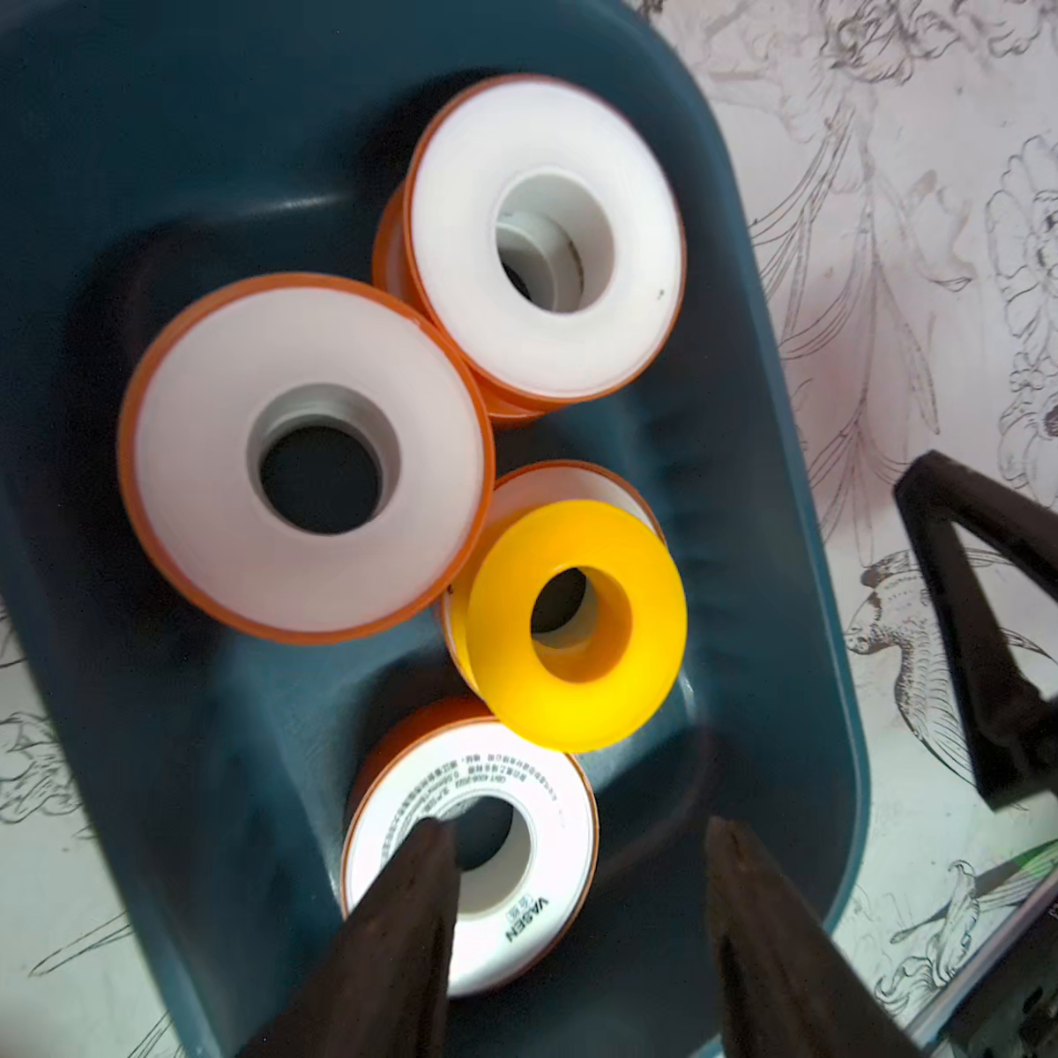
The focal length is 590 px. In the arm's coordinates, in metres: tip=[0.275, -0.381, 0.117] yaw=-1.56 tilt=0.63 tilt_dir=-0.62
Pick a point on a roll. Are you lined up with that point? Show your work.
Roll: pixel (293, 350)
Spot straight below the gripper: (484, 728)
Offset right in the picture ~ -0.046 m
Offset up in the picture ~ 0.083 m
Picture right, in the arm's axes = (cos(yaw), sin(yaw)) = (cos(-1.56), sin(-1.56)) = (0.011, -1.000)
Picture up, in the arm's axes = (-sin(yaw), cos(yaw)) = (1.000, 0.011)
Move = offset right * picture right + offset up * picture up = -0.046 * (0.011, -1.000) + 0.083 * (1.000, 0.011) = (0.082, 0.047) m
Target = tip + move = (0.275, -0.381) + (0.082, 0.047) = (0.357, -0.334) m
Distance to move = sqrt(0.082**2 + 0.047**2) = 0.095 m
Lined up (within 0.02 m)? 0.095 >= 0.02, so no
